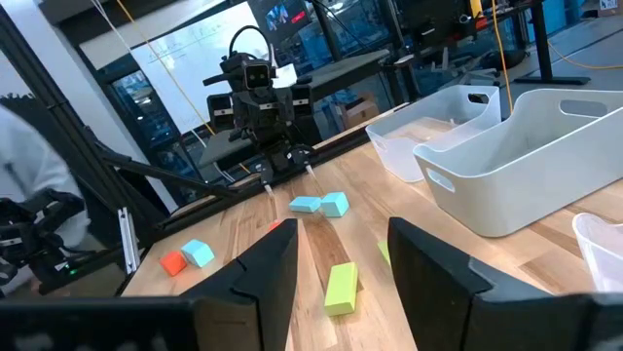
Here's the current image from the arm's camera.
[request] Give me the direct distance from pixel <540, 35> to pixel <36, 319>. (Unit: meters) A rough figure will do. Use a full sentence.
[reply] The real-world distance between pixel <540, 35> and pixel <36, 319> is approximately 3.9 m.
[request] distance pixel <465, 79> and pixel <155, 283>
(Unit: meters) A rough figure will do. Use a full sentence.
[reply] A string stretched from pixel <465, 79> to pixel <155, 283> would measure 3.9 m.
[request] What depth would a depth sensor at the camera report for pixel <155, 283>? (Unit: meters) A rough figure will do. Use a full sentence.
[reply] The camera depth at pixel <155, 283> is 0.6 m.
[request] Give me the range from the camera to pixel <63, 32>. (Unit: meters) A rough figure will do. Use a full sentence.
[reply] In camera coordinates, pixel <63, 32> has a depth of 2.8 m.
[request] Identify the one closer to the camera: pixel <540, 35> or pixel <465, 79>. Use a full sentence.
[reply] Checking pixel <540, 35> against pixel <465, 79>, the one with less depth is pixel <540, 35>.
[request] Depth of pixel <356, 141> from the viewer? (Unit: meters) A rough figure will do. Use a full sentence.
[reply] The camera is separated from pixel <356, 141> by 0.8 m.
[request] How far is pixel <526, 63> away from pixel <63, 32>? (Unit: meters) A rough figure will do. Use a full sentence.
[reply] The segment joining pixel <526, 63> and pixel <63, 32> has a length of 4.9 m.
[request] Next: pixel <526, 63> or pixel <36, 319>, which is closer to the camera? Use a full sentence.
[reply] Between pixel <526, 63> and pixel <36, 319>, the one more in the foreground is pixel <36, 319>.
